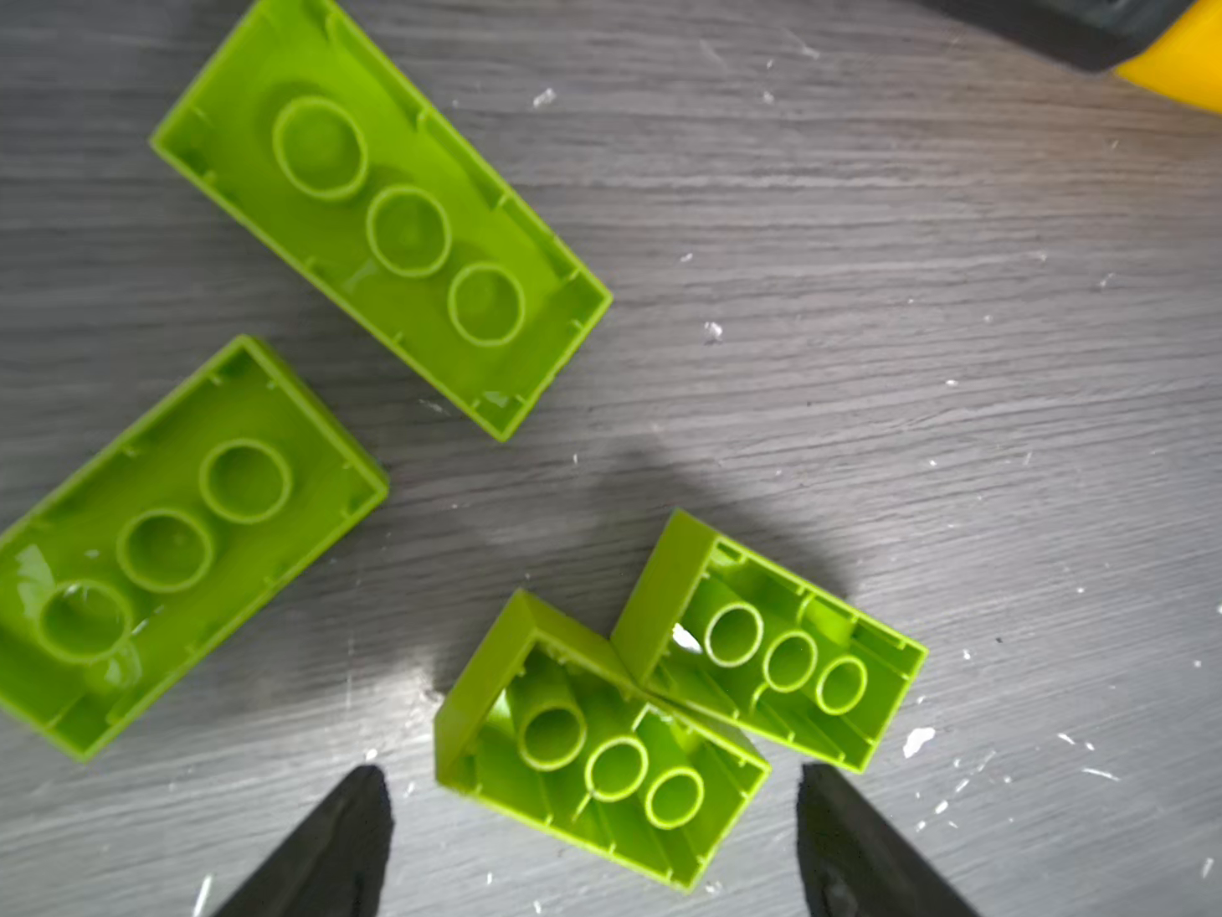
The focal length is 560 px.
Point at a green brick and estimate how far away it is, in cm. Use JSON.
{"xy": [730, 636], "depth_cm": 11.9}
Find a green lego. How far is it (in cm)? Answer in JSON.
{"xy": [206, 507], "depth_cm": 9.3}
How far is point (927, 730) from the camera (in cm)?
16.7
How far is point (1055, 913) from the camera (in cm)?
20.6
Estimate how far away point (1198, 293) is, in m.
0.162
